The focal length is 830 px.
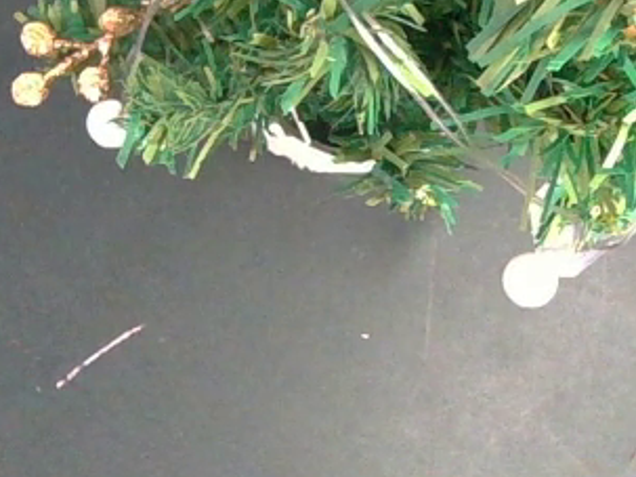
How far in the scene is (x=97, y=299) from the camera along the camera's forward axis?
0.359 metres

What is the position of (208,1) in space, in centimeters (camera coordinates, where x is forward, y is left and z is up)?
(17.5, 2.3, 5.1)

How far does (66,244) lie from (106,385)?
61 mm

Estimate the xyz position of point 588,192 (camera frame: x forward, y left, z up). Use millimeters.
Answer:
(161, -54, 9)

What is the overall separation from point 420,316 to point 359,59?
8.87 inches

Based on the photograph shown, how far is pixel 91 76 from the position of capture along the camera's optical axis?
0.682ft

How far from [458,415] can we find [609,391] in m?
0.077

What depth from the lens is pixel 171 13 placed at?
0.223 meters

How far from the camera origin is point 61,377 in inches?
13.95

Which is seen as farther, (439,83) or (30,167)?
(30,167)

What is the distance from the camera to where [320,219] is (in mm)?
378

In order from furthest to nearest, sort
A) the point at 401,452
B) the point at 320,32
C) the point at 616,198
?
the point at 401,452 > the point at 616,198 > the point at 320,32

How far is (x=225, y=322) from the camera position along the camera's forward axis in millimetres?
367

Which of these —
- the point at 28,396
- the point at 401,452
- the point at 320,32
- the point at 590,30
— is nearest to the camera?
the point at 590,30

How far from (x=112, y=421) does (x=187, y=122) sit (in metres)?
0.188

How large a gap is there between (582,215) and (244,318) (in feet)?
0.678

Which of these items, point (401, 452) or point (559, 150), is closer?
point (559, 150)

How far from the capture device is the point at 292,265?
1.227ft

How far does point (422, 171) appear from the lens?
7.60 inches

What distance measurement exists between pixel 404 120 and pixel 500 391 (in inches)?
8.84

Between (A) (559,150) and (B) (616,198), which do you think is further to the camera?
(B) (616,198)

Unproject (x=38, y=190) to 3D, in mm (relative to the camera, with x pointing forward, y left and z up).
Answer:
(358, 119, 21)

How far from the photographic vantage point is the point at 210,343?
0.366 meters
